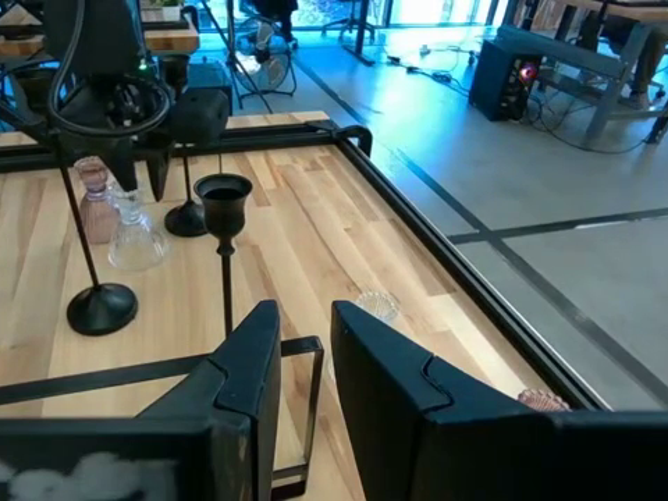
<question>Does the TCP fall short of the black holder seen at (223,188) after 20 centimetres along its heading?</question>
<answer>No</answer>
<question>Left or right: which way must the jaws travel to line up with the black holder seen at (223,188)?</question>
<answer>left</answer>
